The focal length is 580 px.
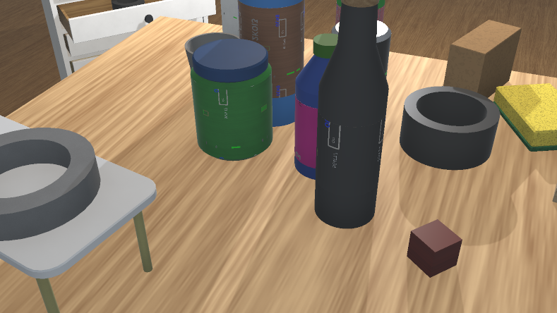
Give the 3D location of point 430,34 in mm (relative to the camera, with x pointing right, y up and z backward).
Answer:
(669, 537, -2576)

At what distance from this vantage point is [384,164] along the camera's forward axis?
646 mm

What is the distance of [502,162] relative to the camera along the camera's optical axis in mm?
648

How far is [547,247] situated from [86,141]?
16.45 inches

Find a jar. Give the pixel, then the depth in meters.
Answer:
[232,99], 0.602 meters

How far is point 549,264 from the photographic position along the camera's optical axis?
1.707 feet

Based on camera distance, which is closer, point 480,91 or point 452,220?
point 452,220

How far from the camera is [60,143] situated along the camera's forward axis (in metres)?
0.465

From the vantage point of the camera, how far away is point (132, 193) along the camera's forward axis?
17.71 inches

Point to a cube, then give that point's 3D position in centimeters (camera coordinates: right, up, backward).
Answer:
(433, 248), at (13.1, -7.8, -49.4)

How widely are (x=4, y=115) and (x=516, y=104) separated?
183.3 cm

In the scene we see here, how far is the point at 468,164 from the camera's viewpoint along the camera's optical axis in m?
0.635

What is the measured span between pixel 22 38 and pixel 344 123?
2.467 metres

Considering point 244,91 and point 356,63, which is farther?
point 244,91

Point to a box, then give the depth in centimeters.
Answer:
(483, 58), 70.1 centimeters

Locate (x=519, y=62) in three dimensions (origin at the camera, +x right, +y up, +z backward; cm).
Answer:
(95.5, 37.4, -233.9)

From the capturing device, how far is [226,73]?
1.933 feet

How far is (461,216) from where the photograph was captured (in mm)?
575

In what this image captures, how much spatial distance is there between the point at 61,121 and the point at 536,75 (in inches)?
25.21

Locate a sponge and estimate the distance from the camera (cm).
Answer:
(540, 116), 67.4 cm
